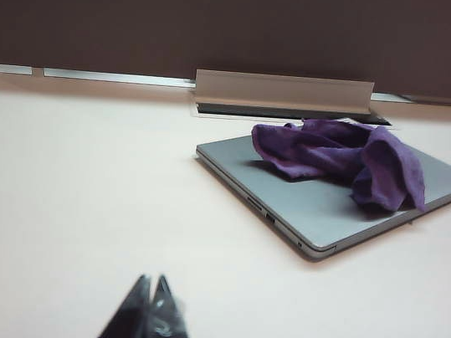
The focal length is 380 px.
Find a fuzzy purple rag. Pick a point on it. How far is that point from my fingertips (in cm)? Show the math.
Where the fingertips would meet: pixel (153, 290), depth ≈ 9.5 cm
Fuzzy purple rag: pixel (362, 156), depth ≈ 42.4 cm
Forward = object depth - fingertip depth = 42.4 - 9.5 = 32.9 cm
Right of the fingertips ≈ 20.1 cm
Down from the fingertips ≈ -1.8 cm
Total distance = √(forward² + right² + down²) = √(32.9² + 20.1² + (-1.8)²) = 38.6 cm
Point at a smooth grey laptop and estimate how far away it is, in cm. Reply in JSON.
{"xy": [314, 212], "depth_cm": 41.5}
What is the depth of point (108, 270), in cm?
33.9
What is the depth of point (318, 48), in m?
0.768
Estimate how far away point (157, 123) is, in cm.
63.2
